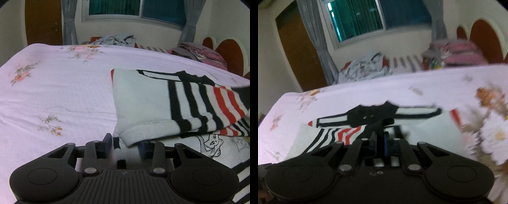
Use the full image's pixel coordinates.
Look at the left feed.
<question>Of the two, the small white sweater at (140, 100) and the spot at (188, 21), which one is farther back?</question>
<answer>spot at (188, 21)</answer>
<question>From the camera, how far is the pale pink floral bedsheet at (62, 88)? (in centimetres) Number only.</question>
<answer>22.5</answer>
<question>Looking at this photo, what's the depth of the spot at (62, 69)? (in centimetres) Number only.</question>
<answer>28.2</answer>
<question>In terms of distance from the camera, by what margin does the spot at (205, 52) exceed the spot at (196, 98)? (in centimetres) Number only.</question>
<answer>65.7</answer>
<question>How far is the spot at (87, 157) from where the picture was taken? (in centimetres) Number only.</question>
<answer>7.5</answer>
<question>How far does the camera sit from the spot at (181, 134)? (in centimetres) Number only.</question>
<answer>15.9</answer>
<question>What's the z-distance of the spot at (156, 13) from the camera? (in centimetres) Number only.</question>
<answer>133.5</answer>
